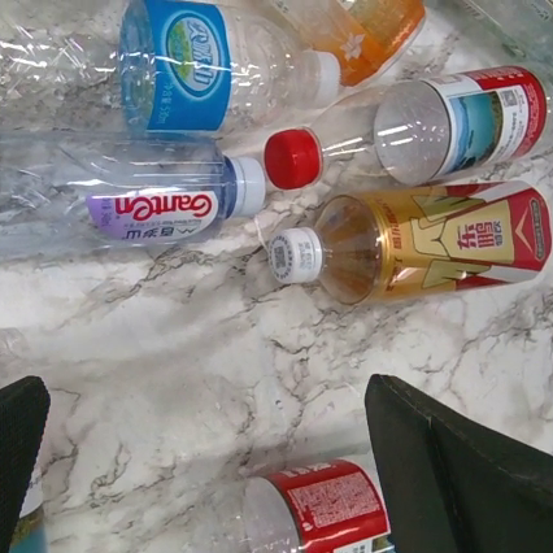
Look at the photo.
If the gold bottle located at [397, 245] were pushed a little toward the left edge of the frame, would it get farther from the centre?
No
If the image were rotated by two quarter turns, would the gold bottle located at [397, 245] sit on the right or left?
Left
Would a rule saying the gripper must be to the left of the red cap located at [294, 159], in the camera's view, be satisfied?
Yes
